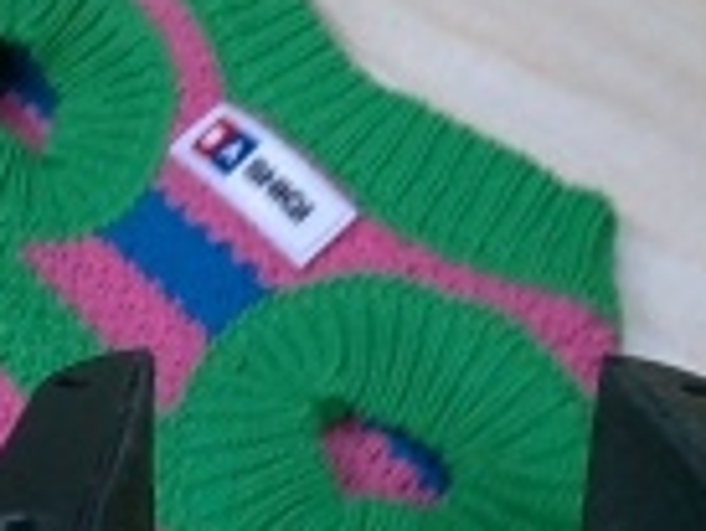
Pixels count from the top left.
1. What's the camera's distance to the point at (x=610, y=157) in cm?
Approximately 20.4 centimeters
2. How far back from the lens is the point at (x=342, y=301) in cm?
Approximately 18.9 centimeters
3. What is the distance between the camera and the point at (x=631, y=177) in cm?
Approximately 20.2 centimeters
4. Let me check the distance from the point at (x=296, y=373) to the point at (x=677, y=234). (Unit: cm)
Approximately 6.9 centimeters
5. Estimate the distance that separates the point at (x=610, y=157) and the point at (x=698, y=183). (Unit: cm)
Approximately 1.5 centimeters
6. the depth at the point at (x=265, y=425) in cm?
Approximately 17.6 centimeters
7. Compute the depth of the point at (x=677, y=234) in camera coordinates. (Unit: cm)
Approximately 19.5 centimeters
